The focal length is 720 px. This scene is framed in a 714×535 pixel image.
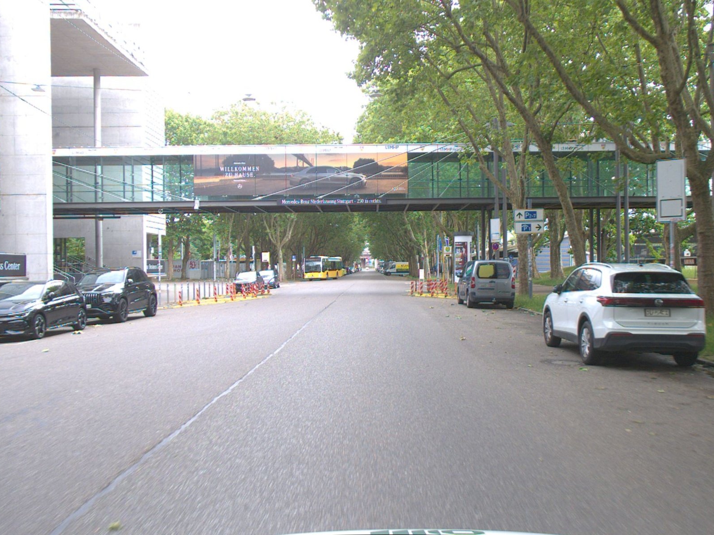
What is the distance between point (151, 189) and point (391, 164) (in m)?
13.3

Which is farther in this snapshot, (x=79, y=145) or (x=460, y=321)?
(x=79, y=145)

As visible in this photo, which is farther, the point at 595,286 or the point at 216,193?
the point at 216,193

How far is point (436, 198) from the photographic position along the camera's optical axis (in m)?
39.8

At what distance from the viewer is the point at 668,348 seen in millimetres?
11001

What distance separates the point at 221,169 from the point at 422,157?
36.9 feet

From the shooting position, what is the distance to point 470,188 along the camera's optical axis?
4024cm

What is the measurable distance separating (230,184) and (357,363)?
30.5 m

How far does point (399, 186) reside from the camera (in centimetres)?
4035

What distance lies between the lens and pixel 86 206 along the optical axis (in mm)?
40272

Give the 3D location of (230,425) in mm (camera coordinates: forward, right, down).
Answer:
(7124, -1237, 1476)

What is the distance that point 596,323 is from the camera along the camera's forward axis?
11.4 m

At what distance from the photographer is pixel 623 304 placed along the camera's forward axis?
10899mm

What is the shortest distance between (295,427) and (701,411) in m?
4.52

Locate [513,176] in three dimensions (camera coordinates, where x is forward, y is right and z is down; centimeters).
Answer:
(3336, 734, -404)

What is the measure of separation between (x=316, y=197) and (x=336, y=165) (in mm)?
2045

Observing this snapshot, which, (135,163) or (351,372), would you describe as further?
(135,163)

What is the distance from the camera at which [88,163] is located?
146ft

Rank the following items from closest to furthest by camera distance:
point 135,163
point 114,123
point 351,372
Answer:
point 351,372
point 135,163
point 114,123

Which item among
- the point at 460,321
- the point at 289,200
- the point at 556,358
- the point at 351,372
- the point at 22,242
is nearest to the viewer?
the point at 351,372

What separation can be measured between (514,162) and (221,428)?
2846 centimetres

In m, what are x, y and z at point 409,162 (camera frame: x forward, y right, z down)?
(39.85, 2.90, -5.59)

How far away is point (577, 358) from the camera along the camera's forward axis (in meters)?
12.4
